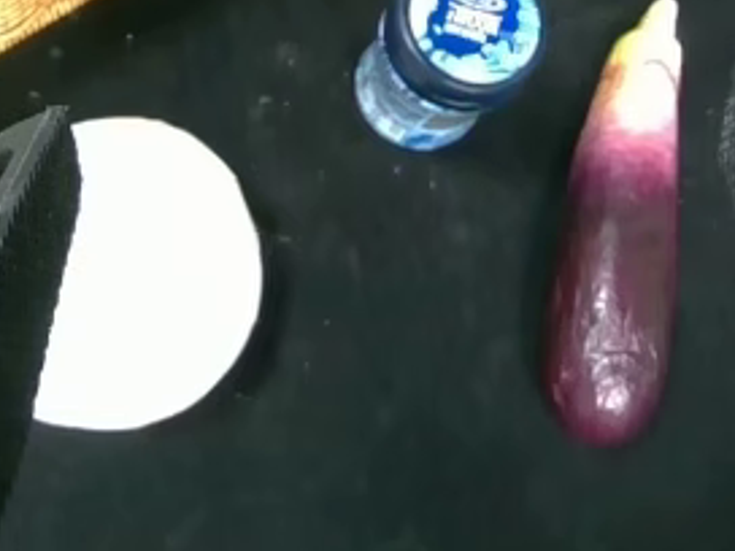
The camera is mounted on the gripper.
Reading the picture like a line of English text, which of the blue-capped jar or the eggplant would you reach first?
the blue-capped jar
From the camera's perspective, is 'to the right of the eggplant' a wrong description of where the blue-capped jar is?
yes
